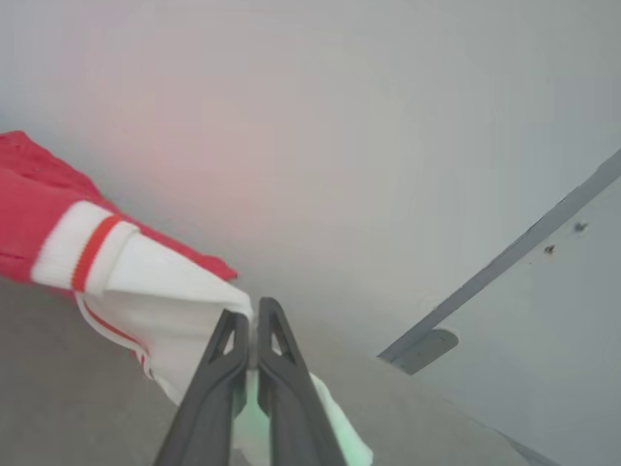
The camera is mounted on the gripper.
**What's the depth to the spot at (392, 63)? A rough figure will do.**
13 inches.

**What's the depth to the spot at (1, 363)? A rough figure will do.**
8 inches.

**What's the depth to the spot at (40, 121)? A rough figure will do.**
17 inches.

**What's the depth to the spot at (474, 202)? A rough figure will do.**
16 inches.

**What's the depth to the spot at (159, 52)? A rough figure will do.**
14 inches.

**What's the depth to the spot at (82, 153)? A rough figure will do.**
17 inches.

